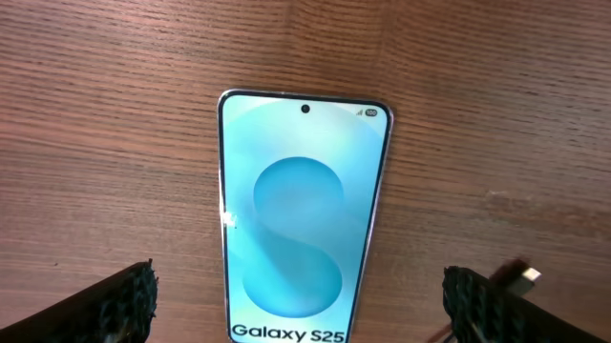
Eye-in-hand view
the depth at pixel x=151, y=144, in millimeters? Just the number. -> 138
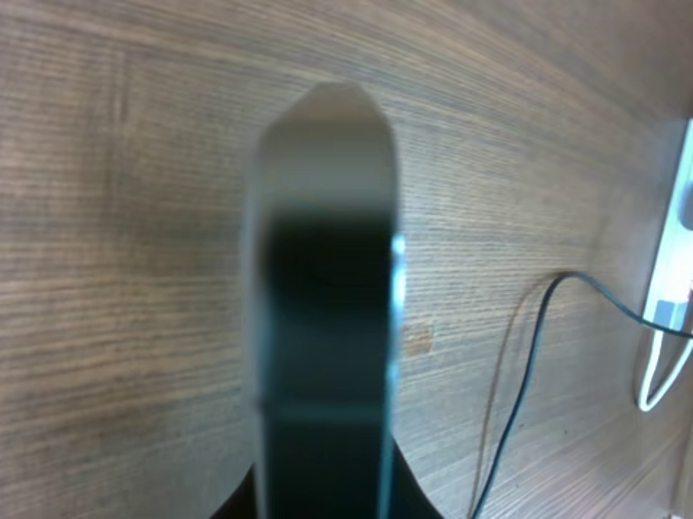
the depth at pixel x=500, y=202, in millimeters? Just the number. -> 253
